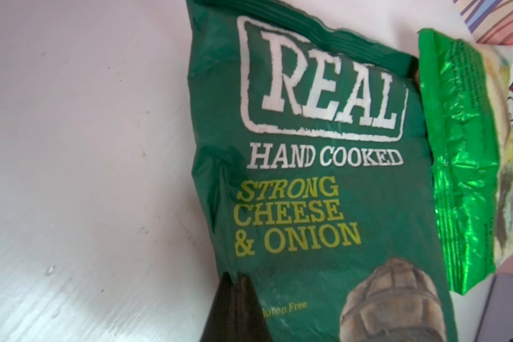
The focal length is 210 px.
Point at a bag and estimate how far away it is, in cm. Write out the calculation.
Pixel: (483, 117)
Edges: (479, 45), (479, 281)
Span in the image = 281 - 45 = 236 px
Physical span ~ 16.4 cm
Distance from the camera = focal length * physical span / span in the image = 210 * 16.4 / 236 = 14.6 cm
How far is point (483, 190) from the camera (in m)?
0.15
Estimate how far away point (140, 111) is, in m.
0.11
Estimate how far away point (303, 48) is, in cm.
11.4
